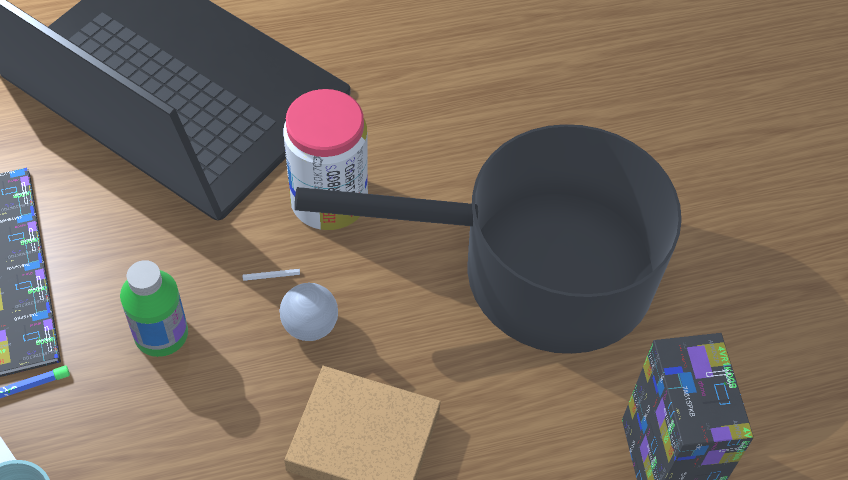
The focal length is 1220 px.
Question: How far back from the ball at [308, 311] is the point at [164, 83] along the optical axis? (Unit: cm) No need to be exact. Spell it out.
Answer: twenty centimetres

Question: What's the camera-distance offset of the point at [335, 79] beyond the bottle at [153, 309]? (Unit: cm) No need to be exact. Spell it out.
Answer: twenty-five centimetres

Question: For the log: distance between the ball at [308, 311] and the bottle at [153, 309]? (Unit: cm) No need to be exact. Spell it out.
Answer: fourteen centimetres

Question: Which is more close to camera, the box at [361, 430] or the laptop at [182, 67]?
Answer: the box

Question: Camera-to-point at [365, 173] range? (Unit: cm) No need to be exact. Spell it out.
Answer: one hundred twenty-three centimetres

